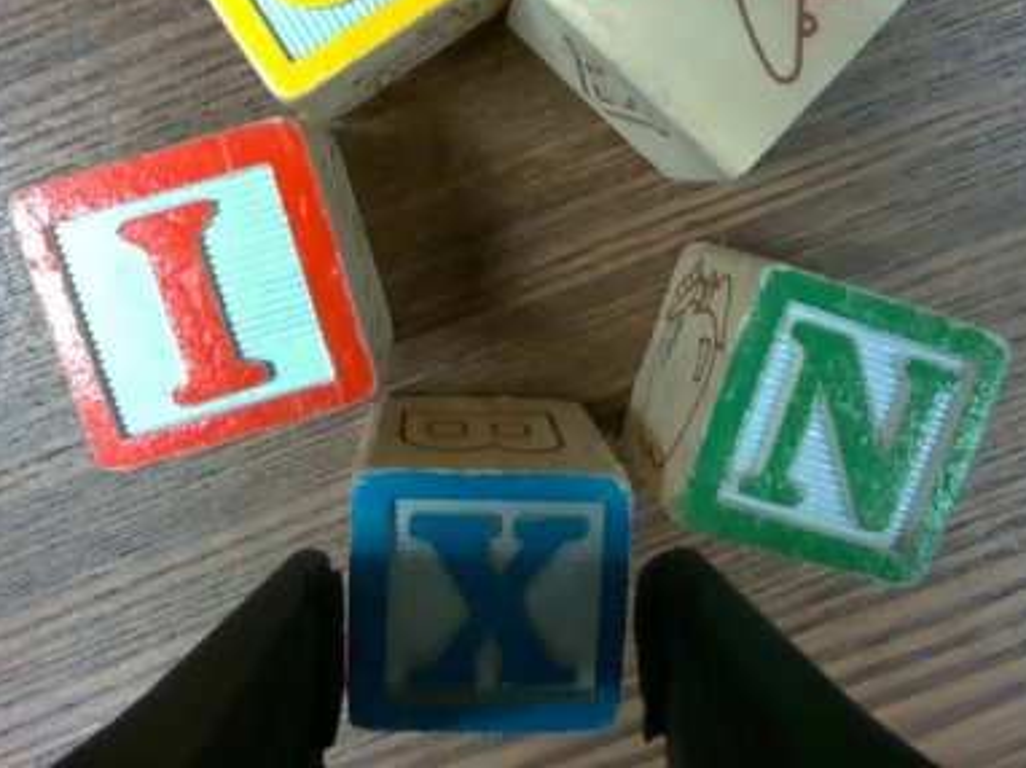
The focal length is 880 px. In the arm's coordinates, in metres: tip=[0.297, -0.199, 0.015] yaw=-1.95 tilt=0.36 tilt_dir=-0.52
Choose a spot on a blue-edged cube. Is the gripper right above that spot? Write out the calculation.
Blue-edged cube: pixel (492, 498)
Where the gripper would land: (493, 595)
Gap right in the picture ≈ -0.001 m
Gap up in the picture ≈ 0.013 m
Picture right, in the arm's axes = (cos(yaw), sin(yaw)) = (cos(-1.95), sin(-1.95)) = (-0.370, -0.929)
Picture up, in the arm's axes = (-sin(yaw), cos(yaw)) = (0.929, -0.370)
Move = gap right · picture right + gap up · picture up = -0.001 · (-0.370, -0.929) + 0.013 · (0.929, -0.370) = (0.012, -0.004) m
Goal = tip + move = (0.297, -0.199) + (0.012, -0.004) = (0.309, -0.203) m
Distance to move = √(0.012² + (-0.004)²) = 0.013 m
Lined up (within 0.02 m)? 0.013 < 0.02, so yes
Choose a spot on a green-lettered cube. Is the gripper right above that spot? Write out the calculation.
Green-lettered cube: pixel (815, 390)
Where the gripper would land: (493, 595)
Gap right in the picture ≈ 0.034 m
Gap up in the picture ≈ 0.023 m
Picture right, in the arm's axes = (cos(yaw), sin(yaw)) = (cos(-1.95), sin(-1.95)) = (-0.370, -0.929)
Picture up, in the arm's axes = (-sin(yaw), cos(yaw)) = (0.929, -0.370)
Move = gap right · picture right + gap up · picture up = 0.034 · (-0.370, -0.929) + 0.023 · (0.929, -0.370) = (0.009, -0.040) m
Goal = tip + move = (0.297, -0.199) + (0.009, -0.040) = (0.306, -0.239) m
Distance to move = √(0.009² + (-0.040)²) = 0.041 m
Lined up (within 0.02 m)? 0.041 ≥ 0.02, so no
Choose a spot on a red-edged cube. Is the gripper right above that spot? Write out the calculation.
Red-edged cube: pixel (194, 243)
Where the gripper would land: (493, 595)
Gap right in the picture ≈ -0.030 m
Gap up in the picture ≈ 0.038 m
Picture right, in the arm's axes = (cos(yaw), sin(yaw)) = (cos(-1.95), sin(-1.95)) = (-0.370, -0.929)
Picture up, in the arm's axes = (-sin(yaw), cos(yaw)) = (0.929, -0.370)
Move = gap right · picture right + gap up · picture up = -0.030 · (-0.370, -0.929) + 0.038 · (0.929, -0.370) = (0.046, 0.014) m
Goal = tip + move = (0.297, -0.199) + (0.046, 0.014) = (0.343, -0.185) m
Distance to move = √(0.046² + 0.014²) = 0.048 m
Lined up (within 0.02 m)? 0.048 ≥ 0.02, so no
